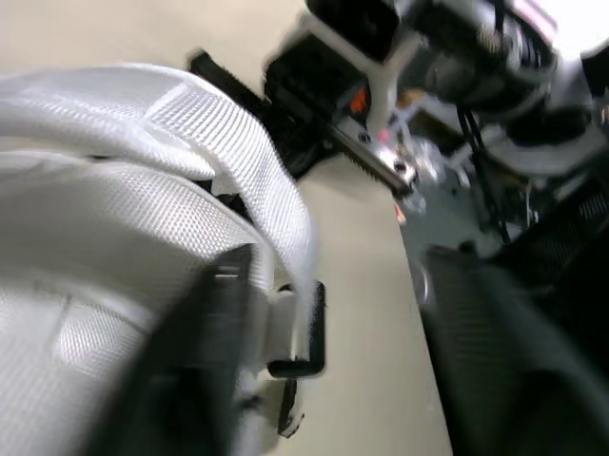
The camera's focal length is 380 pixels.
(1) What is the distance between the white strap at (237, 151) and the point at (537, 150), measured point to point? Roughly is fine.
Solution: I'd say 30 cm.
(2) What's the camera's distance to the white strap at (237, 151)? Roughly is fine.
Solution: 10 cm from the camera.
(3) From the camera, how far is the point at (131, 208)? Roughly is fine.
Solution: It's roughly 10 cm from the lens.
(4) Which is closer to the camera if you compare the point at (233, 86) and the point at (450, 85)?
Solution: The nearer one is the point at (233, 86).
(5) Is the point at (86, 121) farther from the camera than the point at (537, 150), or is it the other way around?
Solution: the point at (537, 150)
